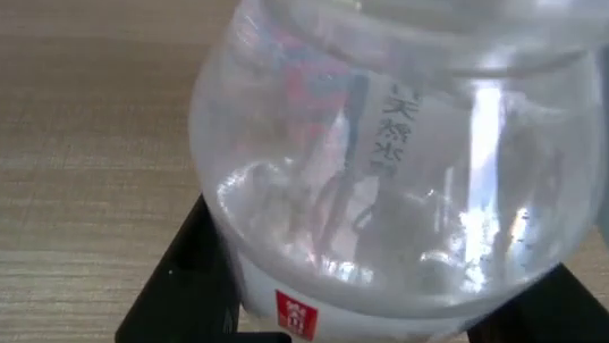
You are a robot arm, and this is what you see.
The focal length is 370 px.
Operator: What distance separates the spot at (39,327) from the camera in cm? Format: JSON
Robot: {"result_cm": 18.0}
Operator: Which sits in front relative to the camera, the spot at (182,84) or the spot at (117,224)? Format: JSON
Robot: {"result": "spot at (117,224)"}
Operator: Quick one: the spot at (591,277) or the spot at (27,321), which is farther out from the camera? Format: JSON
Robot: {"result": "spot at (591,277)"}
